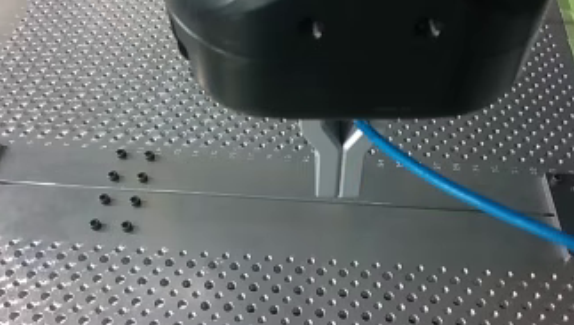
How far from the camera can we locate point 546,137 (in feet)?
1.959

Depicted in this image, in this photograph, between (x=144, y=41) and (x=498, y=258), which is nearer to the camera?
(x=498, y=258)

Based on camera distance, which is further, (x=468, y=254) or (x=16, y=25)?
(x=16, y=25)

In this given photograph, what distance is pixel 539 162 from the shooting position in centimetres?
57.5

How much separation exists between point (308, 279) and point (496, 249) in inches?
7.11

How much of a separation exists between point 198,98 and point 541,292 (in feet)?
1.358

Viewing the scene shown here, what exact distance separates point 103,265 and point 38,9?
0.432 m

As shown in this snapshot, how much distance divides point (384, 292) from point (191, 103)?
31.1 centimetres

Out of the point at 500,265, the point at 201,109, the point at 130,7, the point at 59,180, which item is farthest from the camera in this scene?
the point at 130,7

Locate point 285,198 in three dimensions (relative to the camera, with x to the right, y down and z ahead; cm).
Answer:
(-0.2, 3.6, 54.4)

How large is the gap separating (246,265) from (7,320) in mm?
205

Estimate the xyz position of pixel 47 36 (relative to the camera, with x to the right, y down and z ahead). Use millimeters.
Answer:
(-312, -164, 711)

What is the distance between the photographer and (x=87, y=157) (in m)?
0.579

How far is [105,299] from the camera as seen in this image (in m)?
0.474

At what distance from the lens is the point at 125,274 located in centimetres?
48.9

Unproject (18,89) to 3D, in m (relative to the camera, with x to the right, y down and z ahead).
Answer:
(-0.316, -0.086, 0.646)

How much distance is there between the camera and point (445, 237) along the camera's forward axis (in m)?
0.514

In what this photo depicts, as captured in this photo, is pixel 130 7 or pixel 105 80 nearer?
pixel 105 80

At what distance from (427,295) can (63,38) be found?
0.552m

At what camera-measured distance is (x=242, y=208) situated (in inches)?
21.08

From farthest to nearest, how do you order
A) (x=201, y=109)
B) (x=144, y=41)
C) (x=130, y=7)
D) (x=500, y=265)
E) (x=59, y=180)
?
1. (x=130, y=7)
2. (x=144, y=41)
3. (x=201, y=109)
4. (x=59, y=180)
5. (x=500, y=265)

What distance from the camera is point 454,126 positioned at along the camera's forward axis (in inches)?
23.93

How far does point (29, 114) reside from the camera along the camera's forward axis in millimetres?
619
